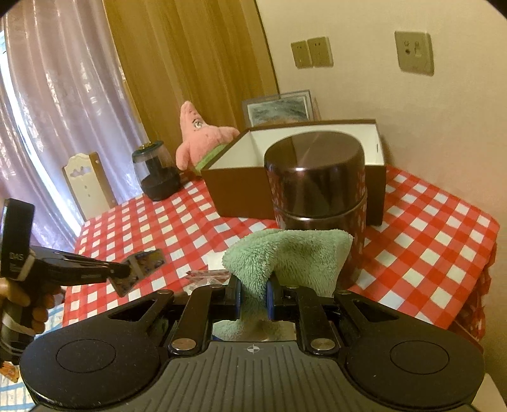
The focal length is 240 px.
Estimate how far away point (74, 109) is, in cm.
106.9
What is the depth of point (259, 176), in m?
0.405
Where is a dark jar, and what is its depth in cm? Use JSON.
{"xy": [155, 174], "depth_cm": 63.4}
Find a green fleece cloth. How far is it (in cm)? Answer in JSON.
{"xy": [294, 257], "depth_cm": 12.7}
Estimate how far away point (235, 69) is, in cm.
69.7
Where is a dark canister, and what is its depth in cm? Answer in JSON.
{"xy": [315, 183], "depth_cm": 20.5}
